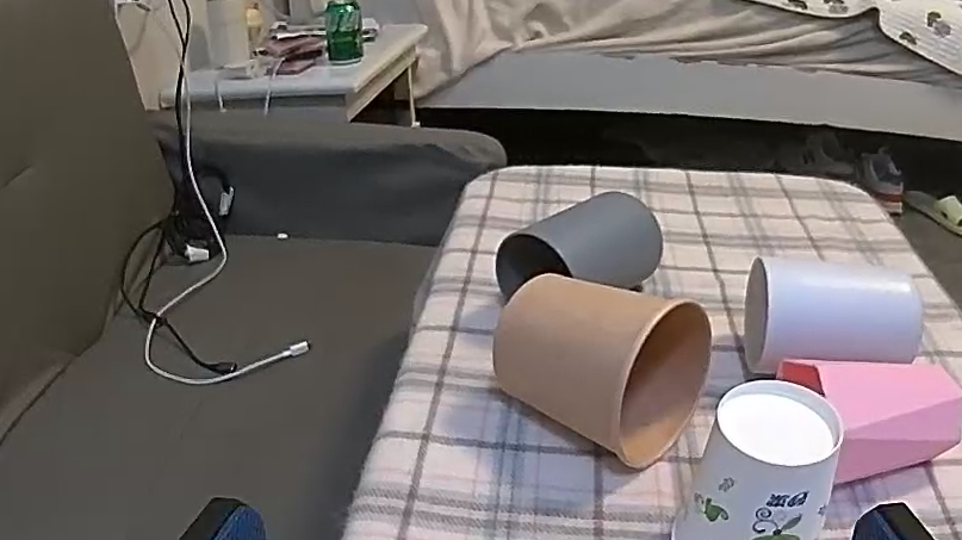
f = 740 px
- the brown cup seen at (613, 365) vs the pale grey cup seen at (606, 241) farther: pale grey cup
- breadth of the brown cup seen at (613, 365) (metres): 0.075
